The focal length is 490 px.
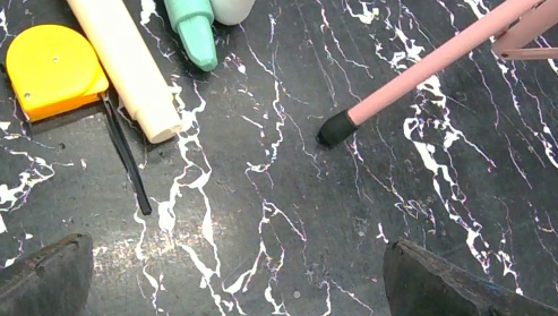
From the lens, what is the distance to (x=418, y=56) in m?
0.450

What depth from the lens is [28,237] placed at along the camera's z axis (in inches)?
11.20

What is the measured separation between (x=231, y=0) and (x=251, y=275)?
0.194 m

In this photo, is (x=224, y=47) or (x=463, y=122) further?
(x=463, y=122)

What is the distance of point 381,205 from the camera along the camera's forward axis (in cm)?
38.0

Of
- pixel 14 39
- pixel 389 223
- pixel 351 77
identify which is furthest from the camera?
pixel 351 77

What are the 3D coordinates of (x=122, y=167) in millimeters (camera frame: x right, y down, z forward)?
(-104, 6, 320)

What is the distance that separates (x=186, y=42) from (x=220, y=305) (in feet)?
0.603

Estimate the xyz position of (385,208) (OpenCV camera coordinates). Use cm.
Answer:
(8.1, 3.9, 38.0)

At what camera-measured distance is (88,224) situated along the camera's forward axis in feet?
0.982

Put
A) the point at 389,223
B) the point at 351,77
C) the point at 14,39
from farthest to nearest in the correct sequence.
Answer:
the point at 351,77 > the point at 389,223 > the point at 14,39

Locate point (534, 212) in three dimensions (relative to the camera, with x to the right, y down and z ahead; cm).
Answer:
(21.8, 4.7, 43.1)

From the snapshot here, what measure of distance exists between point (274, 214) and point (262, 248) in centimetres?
2.7

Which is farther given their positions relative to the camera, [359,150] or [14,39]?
[359,150]

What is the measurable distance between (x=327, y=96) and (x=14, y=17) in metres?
0.238

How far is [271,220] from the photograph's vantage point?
34.3cm

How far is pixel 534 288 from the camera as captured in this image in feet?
1.319

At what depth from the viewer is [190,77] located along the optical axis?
1.189 ft

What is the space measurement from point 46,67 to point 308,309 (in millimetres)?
234

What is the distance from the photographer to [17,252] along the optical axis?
279mm

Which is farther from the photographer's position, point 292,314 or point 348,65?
point 348,65

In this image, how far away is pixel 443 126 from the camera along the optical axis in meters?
0.430

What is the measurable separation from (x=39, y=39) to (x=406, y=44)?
303 millimetres
